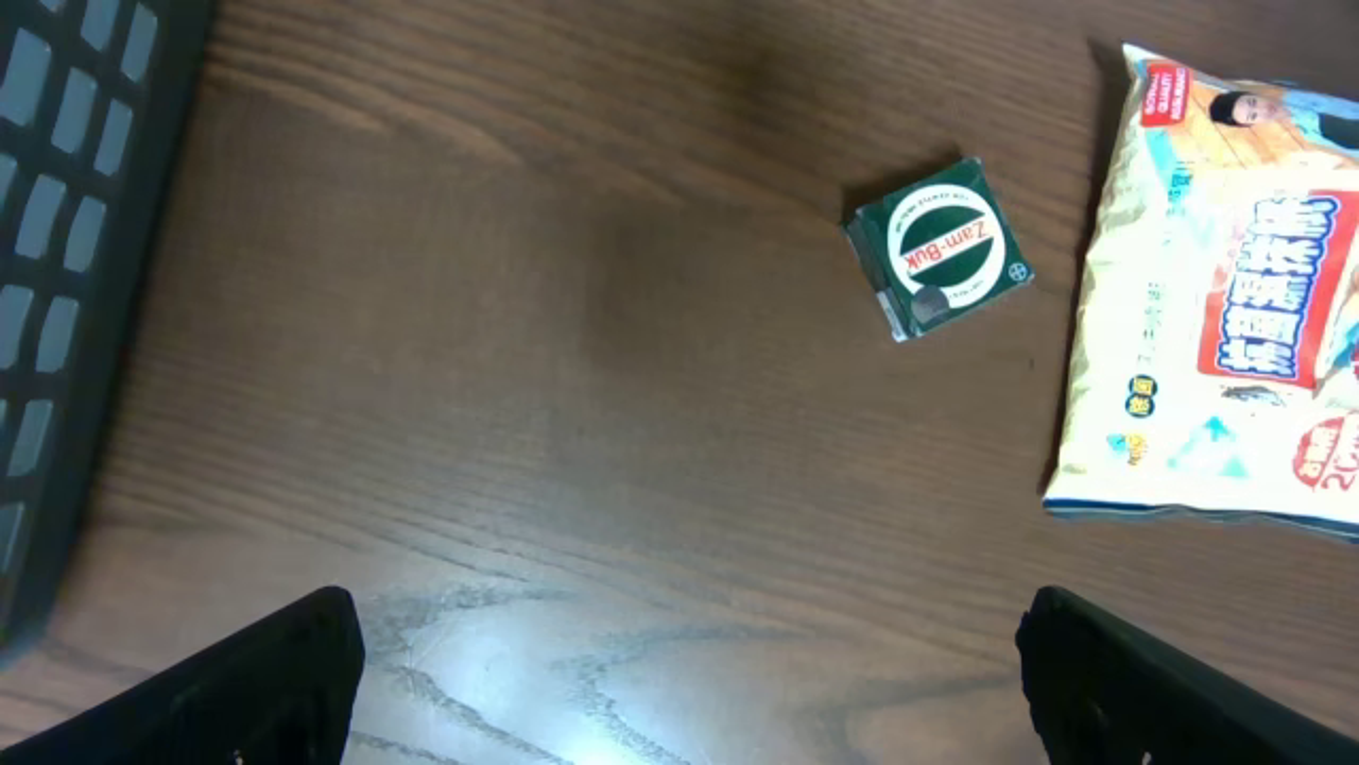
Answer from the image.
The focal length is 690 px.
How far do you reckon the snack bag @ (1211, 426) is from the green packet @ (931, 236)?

15.8 centimetres

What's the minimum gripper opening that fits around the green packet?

6.5 centimetres

